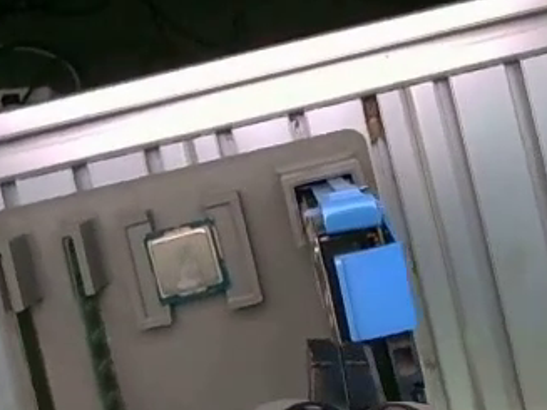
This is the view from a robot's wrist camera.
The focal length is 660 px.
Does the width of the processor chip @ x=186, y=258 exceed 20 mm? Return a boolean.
true
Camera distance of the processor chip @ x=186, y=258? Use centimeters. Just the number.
33
